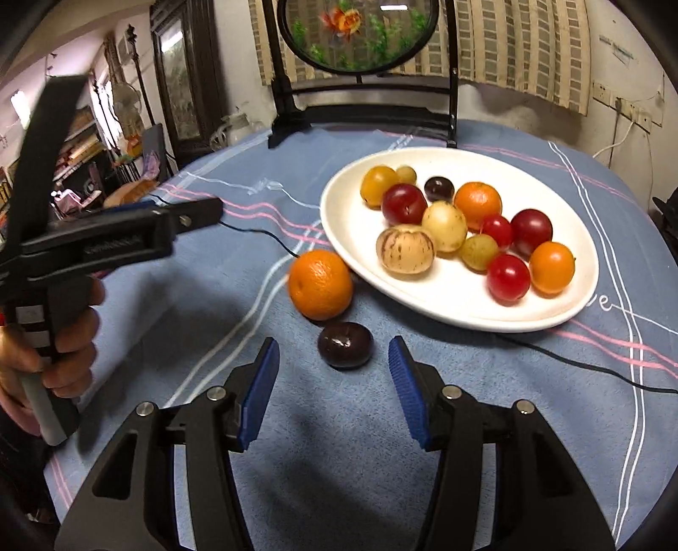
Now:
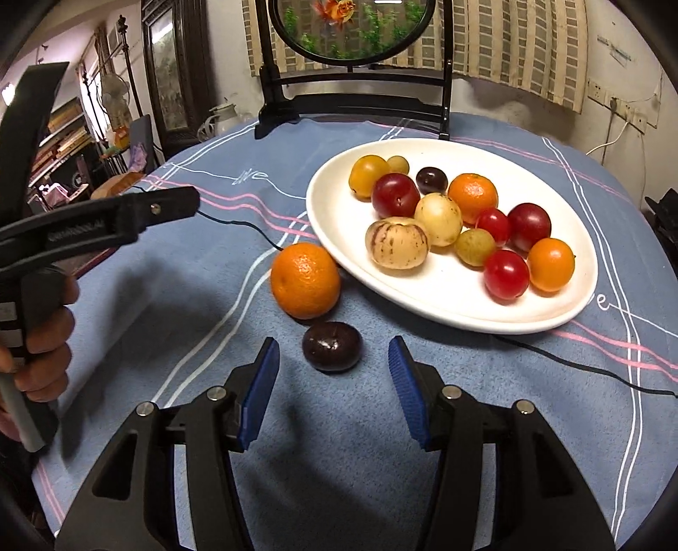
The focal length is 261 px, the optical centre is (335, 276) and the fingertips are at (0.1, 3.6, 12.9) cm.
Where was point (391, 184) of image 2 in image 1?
[400, 193]
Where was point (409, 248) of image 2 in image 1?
[417, 254]
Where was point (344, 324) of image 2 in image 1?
[356, 325]
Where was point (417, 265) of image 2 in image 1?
[424, 270]
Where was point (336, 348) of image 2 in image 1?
[348, 345]
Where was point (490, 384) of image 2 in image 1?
[492, 380]
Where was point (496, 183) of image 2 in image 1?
[500, 190]
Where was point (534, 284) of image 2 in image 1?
[535, 286]
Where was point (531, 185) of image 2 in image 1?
[535, 190]
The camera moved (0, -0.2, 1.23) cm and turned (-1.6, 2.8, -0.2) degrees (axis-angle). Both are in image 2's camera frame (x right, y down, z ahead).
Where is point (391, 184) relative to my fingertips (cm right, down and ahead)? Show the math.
In image 1: (400, 193)
Lens distortion: small
Without the rotation = (400, 193) rotated by (1.6, -2.8, 0.2) degrees = (387, 186)
Disparity in x = 387 - 391 = -4 px, too small to triangulate
Estimated depth: about 17.9 cm
Right of the camera: about 4.0 cm
Down from the camera: about -6.8 cm
Offset = (right, down, depth) - fingertips = (4.0, -6.8, 17.9) - (0.1, 3.6, 12.9) = (3.9, -10.4, 5.0) cm
If I closed now, would that point be between the fingertips? no
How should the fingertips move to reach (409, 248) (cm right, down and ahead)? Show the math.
In image 1: (417, 254)
Lens distortion: small
Without the rotation = (417, 254) rotated by (1.6, -2.8, 0.2) degrees = (403, 247)
Disparity in x = 403 - 409 = -6 px, too small to triangulate
Estimated depth: about 14.4 cm
Right of the camera = (x - centre x) * depth / focal length = (409 - 335) * 14.4 / 261 = 4.1 cm
Down from the camera = (y - centre y) * depth / focal length = (248 - 276) * 14.4 / 261 = -1.5 cm
Offset = (right, down, depth) - fingertips = (4.1, -1.5, 14.4) - (0.1, 3.6, 12.9) = (4.0, -5.1, 1.5) cm
If I closed now, would that point be between the fingertips? no
